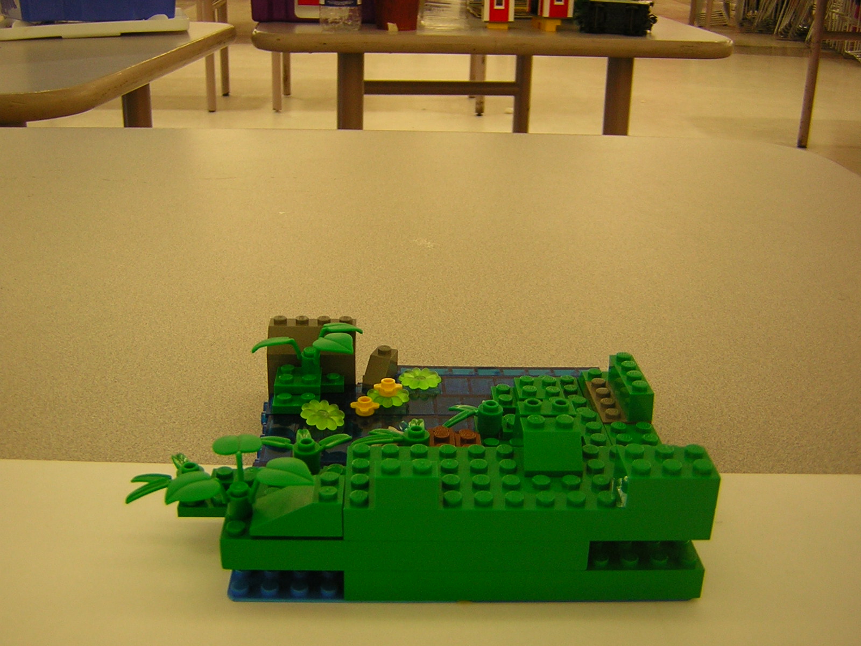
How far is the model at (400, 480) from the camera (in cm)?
31.5
